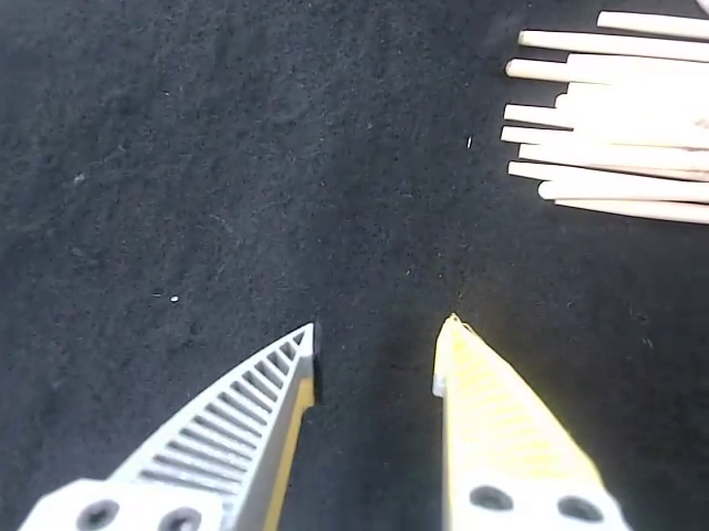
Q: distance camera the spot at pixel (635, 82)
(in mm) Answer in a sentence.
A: The spot at pixel (635, 82) sits 165 millimeters from the camera.
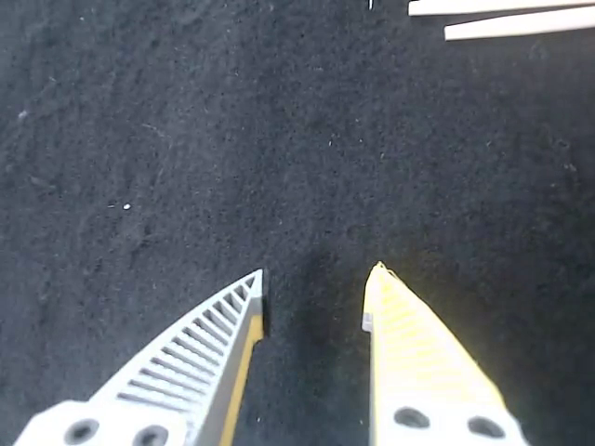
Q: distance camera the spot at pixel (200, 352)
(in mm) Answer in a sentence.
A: The spot at pixel (200, 352) sits 95 millimeters from the camera.
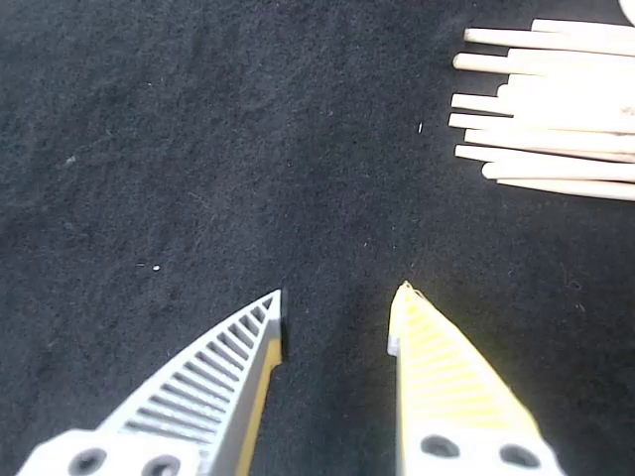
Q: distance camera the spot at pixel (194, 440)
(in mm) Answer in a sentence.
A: The spot at pixel (194, 440) sits 82 millimeters from the camera.
